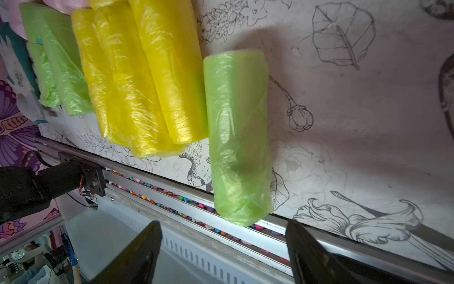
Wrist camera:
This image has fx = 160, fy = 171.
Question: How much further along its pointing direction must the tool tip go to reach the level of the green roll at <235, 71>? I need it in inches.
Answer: about 2.2 in

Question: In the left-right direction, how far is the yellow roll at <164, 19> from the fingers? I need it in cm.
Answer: left by 4.9 cm

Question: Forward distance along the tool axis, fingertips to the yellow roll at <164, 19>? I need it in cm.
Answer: about 9.4 cm

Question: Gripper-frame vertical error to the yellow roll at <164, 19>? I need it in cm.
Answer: up by 11.1 cm

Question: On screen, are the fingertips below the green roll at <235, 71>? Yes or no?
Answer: yes

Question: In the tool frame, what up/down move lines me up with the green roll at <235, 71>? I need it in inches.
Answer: up by 3.1 in

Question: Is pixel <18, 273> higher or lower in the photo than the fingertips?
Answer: lower

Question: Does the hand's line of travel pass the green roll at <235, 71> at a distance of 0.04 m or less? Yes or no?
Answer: no

